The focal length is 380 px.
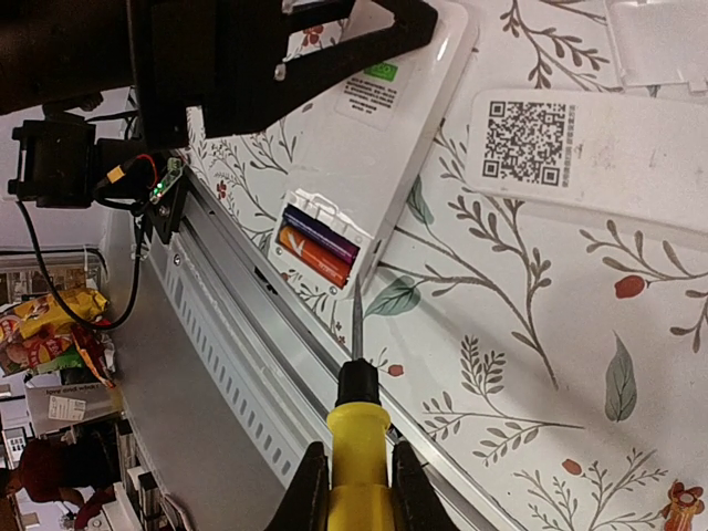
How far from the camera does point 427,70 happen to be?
0.442 feet

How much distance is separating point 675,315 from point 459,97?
0.370 ft

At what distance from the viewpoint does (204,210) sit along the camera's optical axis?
0.28 m

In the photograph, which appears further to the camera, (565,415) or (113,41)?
(565,415)

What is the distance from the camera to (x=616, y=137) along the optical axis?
0.08 metres

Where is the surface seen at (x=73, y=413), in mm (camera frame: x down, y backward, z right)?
(254, -484, -479)

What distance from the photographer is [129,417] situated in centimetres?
52.9

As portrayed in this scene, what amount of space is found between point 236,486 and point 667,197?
0.35 meters

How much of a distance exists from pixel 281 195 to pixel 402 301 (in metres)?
0.10

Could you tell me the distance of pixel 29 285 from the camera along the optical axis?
24.65 inches

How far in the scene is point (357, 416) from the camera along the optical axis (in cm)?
9.7

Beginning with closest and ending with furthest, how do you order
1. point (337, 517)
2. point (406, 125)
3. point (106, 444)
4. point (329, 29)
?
point (337, 517), point (406, 125), point (329, 29), point (106, 444)

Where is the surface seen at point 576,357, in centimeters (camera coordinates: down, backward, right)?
(3.3, -11.3, 7.7)

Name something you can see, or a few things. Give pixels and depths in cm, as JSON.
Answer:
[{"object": "remote", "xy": [387, 154], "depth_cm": 15.0}, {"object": "screwdriver", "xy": [356, 420], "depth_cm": 9.6}]

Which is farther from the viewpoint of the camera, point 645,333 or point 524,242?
point 524,242

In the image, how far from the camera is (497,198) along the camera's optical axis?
0.13 metres

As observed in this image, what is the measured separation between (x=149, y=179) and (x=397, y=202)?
286 millimetres

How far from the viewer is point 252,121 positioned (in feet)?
0.34
